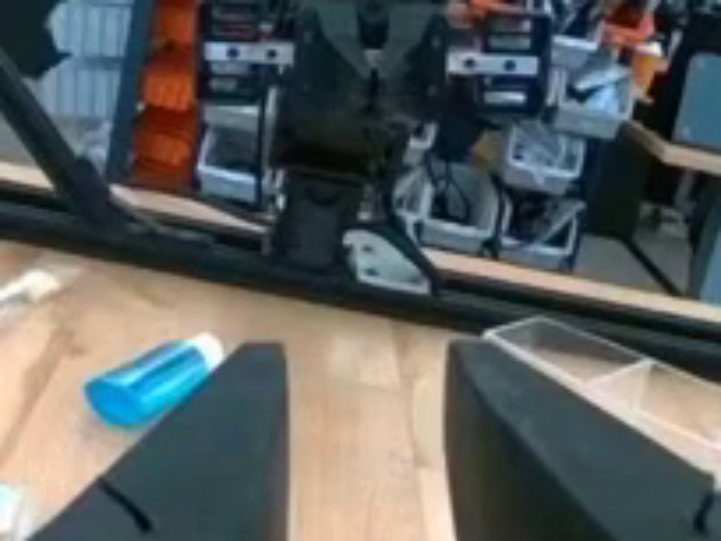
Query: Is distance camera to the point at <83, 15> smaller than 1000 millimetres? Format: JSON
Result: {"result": false}
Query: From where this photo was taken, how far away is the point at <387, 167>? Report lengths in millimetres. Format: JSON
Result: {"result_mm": 763}
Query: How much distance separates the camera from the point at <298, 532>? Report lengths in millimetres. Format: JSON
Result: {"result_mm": 489}
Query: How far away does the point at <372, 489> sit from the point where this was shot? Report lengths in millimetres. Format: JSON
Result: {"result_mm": 542}
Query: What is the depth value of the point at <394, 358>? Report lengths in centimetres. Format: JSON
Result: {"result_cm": 70.6}
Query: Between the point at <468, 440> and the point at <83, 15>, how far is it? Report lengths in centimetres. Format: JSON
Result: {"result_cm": 287.6}
